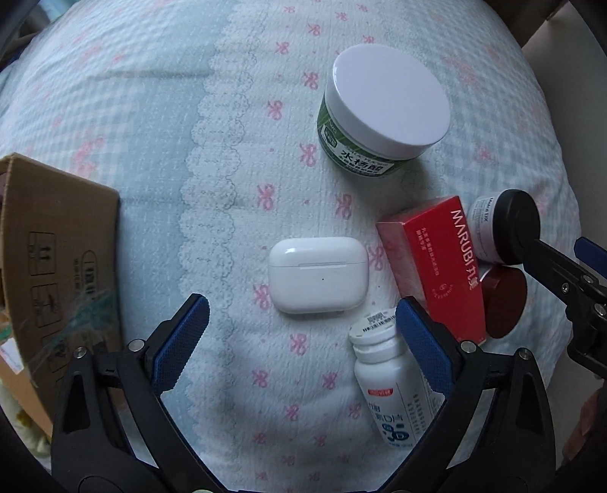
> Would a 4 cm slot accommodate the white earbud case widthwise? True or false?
false
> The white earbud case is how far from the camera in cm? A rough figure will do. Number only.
12
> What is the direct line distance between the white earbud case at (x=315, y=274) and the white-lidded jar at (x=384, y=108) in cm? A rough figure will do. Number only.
9
